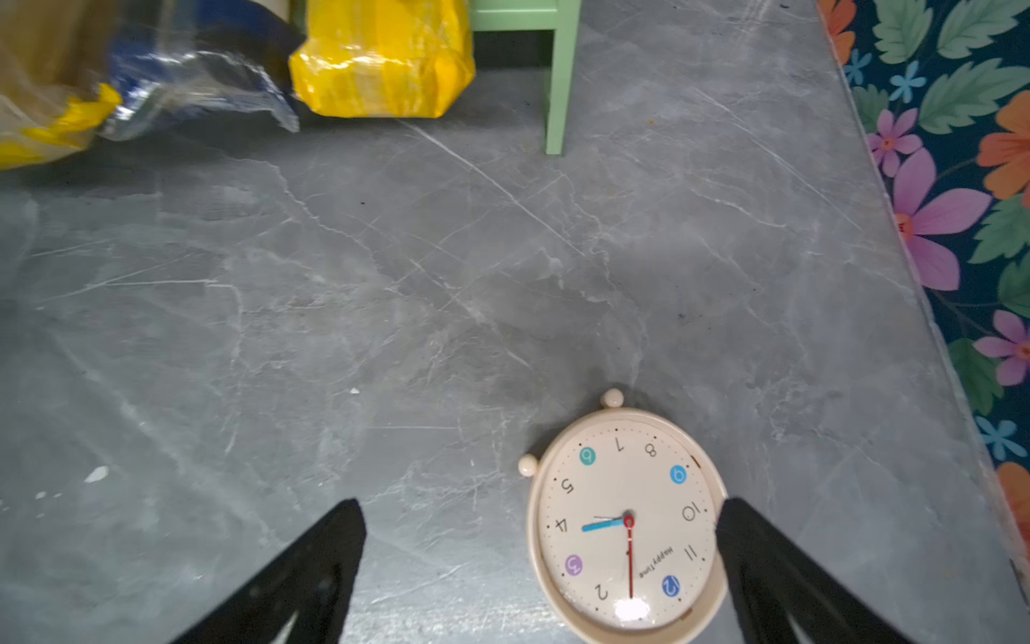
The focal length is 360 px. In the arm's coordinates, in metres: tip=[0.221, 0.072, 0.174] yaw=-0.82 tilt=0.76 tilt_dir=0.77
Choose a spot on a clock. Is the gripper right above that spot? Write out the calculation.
Clock: at (627, 495)
Spot straight below the gripper: (537, 466)
Gap right in the picture ≈ 0.056 m
Gap up in the picture ≈ -0.016 m
Picture right, in the arm's axes = (cos(yaw), sin(yaw)) = (cos(-0.82), sin(-0.82)) = (0.682, -0.731)
Picture up, in the arm's axes = (-sin(yaw), cos(yaw)) = (0.731, 0.682)
Move = gap right * picture right + gap up * picture up = 0.056 * (0.682, -0.731) + (-0.016) * (0.731, 0.682) = (0.026, -0.052) m
Goal = tip + move = (0.221, 0.072) + (0.026, -0.052) = (0.247, 0.020) m
Distance to move = sqrt(0.026^2 + (-0.052)^2) = 0.058 m
Lined up (within 0.02 m)? 0.058 >= 0.02, so no
